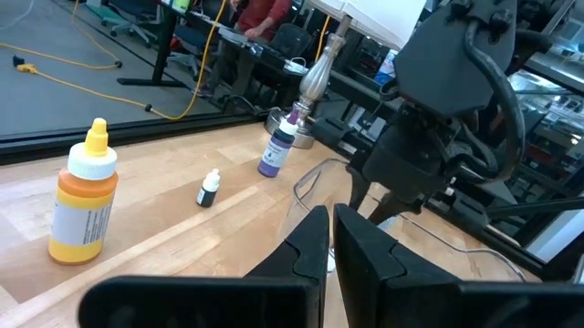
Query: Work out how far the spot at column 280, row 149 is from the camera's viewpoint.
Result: 0.48 metres
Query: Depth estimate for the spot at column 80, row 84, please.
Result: 2.42 metres
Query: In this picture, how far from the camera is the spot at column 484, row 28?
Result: 0.18 metres
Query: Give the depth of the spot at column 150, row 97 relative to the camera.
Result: 2.81 metres
